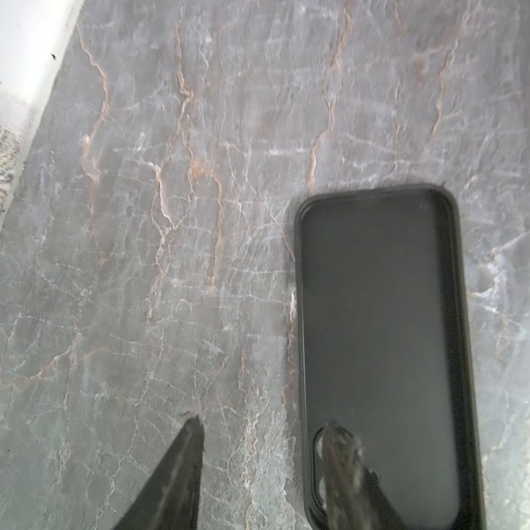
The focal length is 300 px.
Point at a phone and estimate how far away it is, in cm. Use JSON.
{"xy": [386, 378], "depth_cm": 14.2}
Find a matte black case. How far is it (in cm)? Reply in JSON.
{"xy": [457, 312], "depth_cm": 13.5}
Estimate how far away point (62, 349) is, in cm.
20.0
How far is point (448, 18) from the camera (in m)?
0.147
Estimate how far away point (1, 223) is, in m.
0.230
